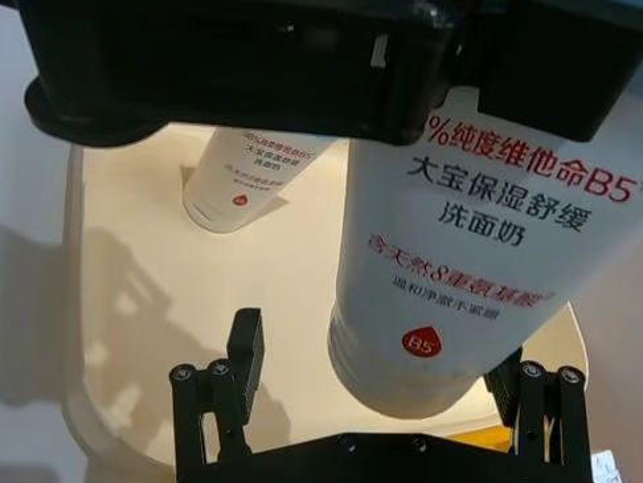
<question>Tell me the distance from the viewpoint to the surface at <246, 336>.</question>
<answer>6.2 in.</answer>
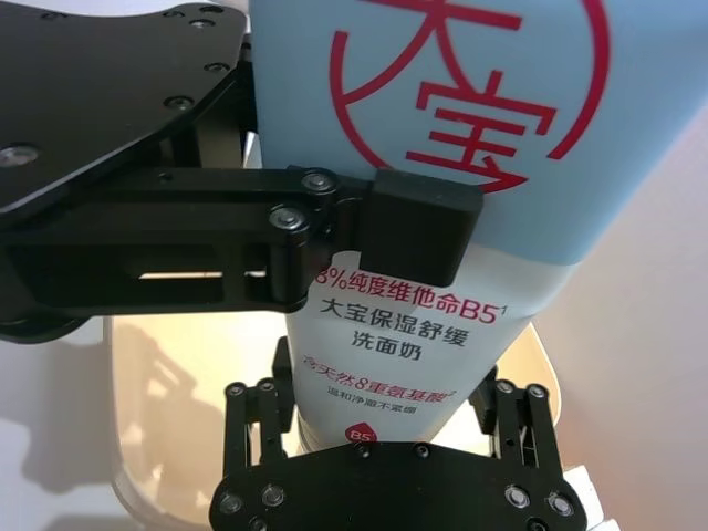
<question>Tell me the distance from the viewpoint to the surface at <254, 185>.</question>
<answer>2.7 in.</answer>
